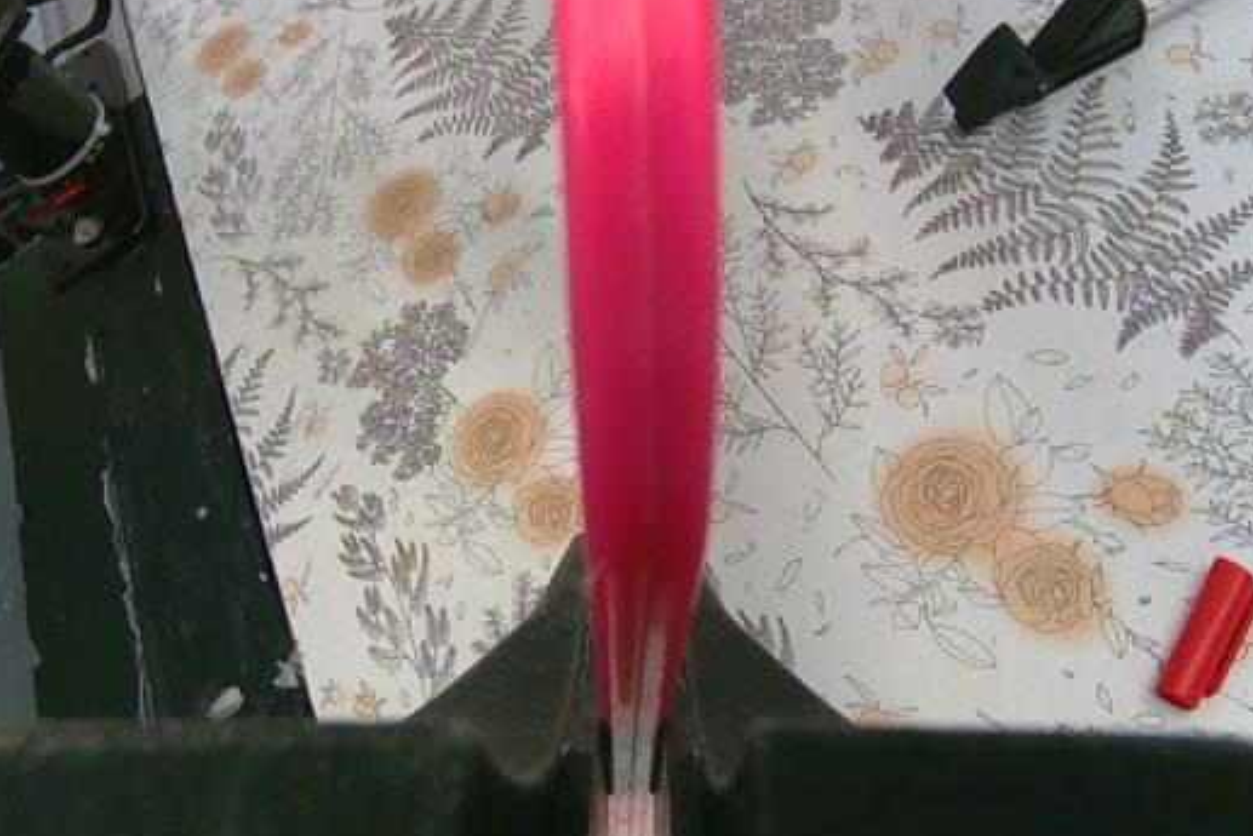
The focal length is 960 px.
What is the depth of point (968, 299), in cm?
33.0
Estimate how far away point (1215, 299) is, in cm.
30.0
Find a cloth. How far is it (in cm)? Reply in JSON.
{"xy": [963, 451], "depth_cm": 30.8}
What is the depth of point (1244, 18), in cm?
33.8
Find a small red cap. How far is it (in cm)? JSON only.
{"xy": [1210, 633], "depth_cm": 25.6}
